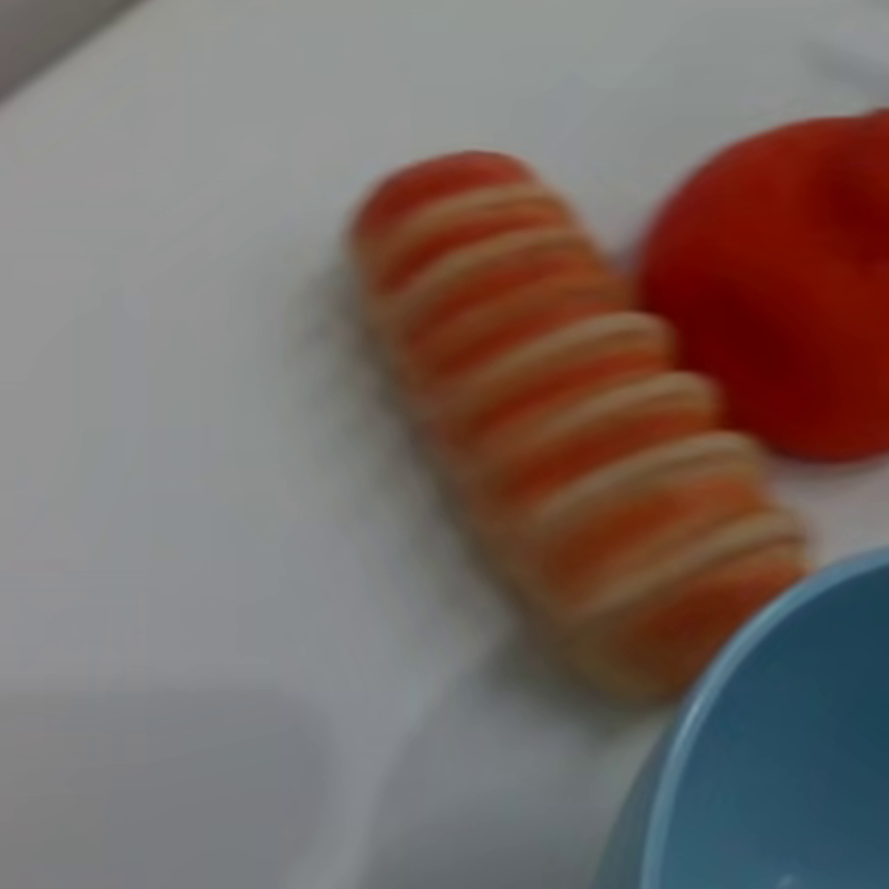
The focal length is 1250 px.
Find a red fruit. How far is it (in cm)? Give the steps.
Location: (805, 291)
Edge pixels: (785, 124), (785, 454)
Span in the image = 454 - 124 = 330 px
Real span ~ 7.9 cm
Distance from the camera = focal length * real span / span in the image = 1250 * 7.9 / 330 = 29.9 cm
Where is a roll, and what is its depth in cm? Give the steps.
Location: (574, 483)
Edge pixels: (455, 496), (669, 331)
Span in the image = sqrt((669 - 455)**2 + (496 - 331)**2) = 270 px
Real span ~ 6.2 cm
Distance from the camera = focal length * real span / span in the image = 1250 * 6.2 / 270 = 28.7 cm
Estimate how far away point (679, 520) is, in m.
0.256
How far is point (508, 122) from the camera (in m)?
0.378
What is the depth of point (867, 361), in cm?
28.0
